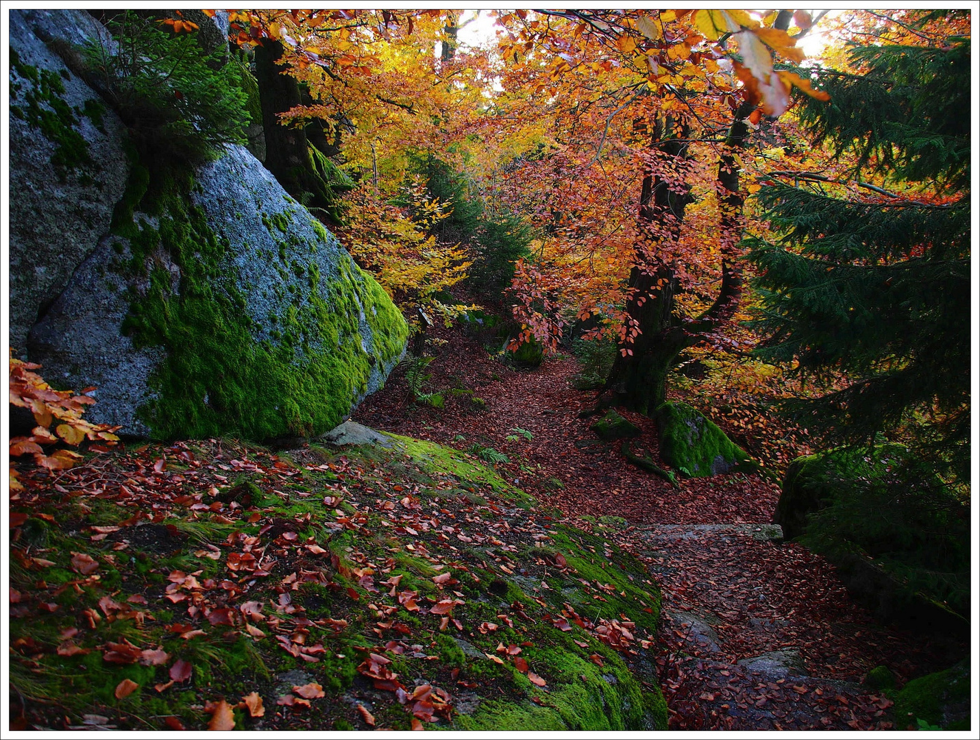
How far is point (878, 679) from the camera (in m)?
3.72
